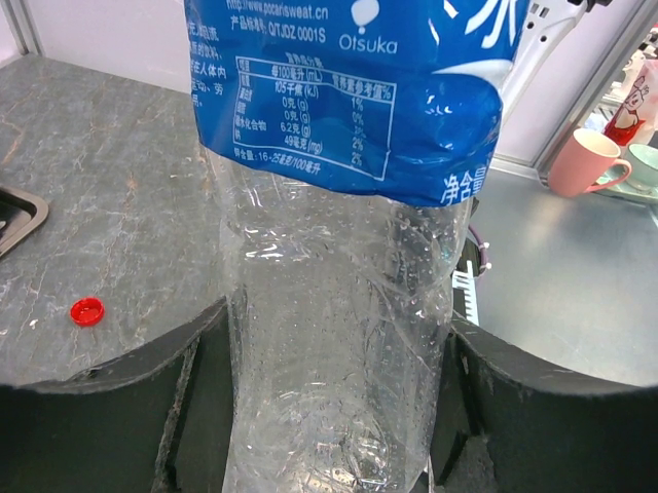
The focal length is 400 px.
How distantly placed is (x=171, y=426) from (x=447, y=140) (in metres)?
0.07

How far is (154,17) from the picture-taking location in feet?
2.29

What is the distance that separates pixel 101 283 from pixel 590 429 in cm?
49.7

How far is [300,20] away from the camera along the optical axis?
67 millimetres

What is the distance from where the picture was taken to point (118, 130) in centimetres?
63.5

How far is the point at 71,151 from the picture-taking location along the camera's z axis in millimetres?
583

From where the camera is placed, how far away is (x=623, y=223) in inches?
28.55

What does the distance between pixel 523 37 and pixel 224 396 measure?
43.8cm

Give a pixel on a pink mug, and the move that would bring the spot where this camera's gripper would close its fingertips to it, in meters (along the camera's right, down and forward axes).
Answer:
(584, 162), offset (0.433, -0.166, 0.540)

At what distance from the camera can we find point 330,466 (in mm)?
114

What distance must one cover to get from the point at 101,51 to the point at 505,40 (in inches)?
35.45

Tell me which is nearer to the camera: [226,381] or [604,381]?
[604,381]

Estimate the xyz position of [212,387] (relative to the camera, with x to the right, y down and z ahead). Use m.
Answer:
(-0.032, 0.037, 0.105)

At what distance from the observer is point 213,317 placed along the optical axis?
11.3 cm

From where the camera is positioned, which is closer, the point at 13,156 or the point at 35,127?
the point at 13,156

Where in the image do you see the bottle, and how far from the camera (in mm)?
(339,308), 100 mm

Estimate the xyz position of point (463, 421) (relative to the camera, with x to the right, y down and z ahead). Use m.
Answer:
(0.030, 0.040, 0.092)

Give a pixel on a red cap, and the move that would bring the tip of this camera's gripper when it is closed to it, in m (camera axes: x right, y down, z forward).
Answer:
(86, 310), offset (-0.260, 0.048, 0.273)

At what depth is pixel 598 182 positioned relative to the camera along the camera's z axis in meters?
0.73
